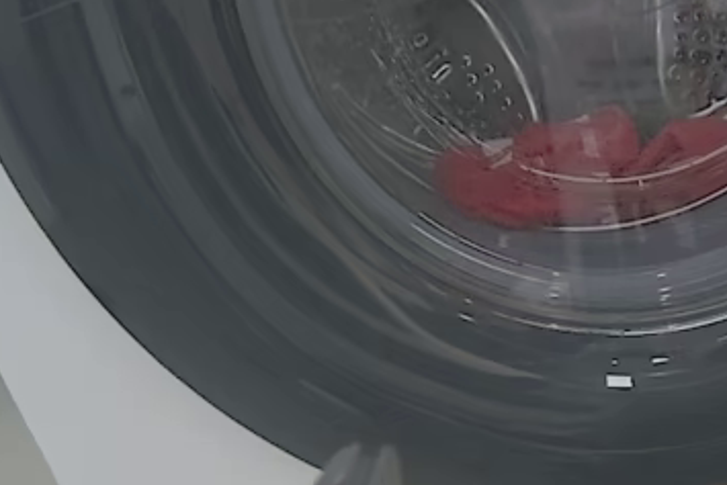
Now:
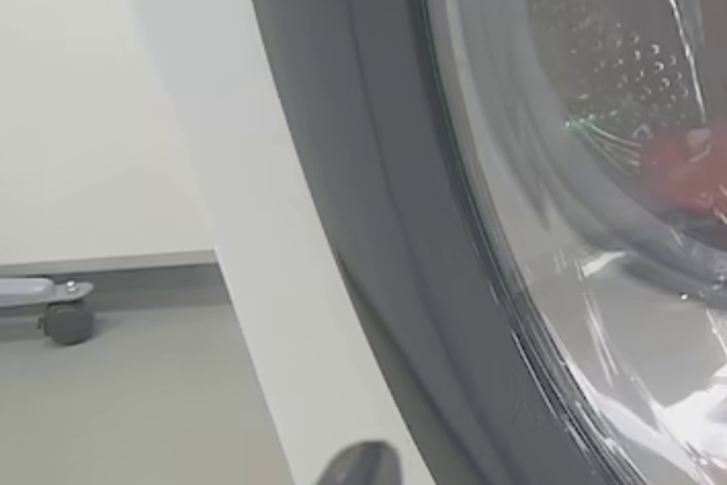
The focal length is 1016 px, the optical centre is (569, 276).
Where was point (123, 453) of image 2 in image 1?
out of view
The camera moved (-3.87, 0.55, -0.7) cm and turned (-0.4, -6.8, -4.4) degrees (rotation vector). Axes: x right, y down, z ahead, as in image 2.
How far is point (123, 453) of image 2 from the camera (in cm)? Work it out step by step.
Match in image 1: out of view, so can't triangulate
Estimated depth ≈ 92.1 cm
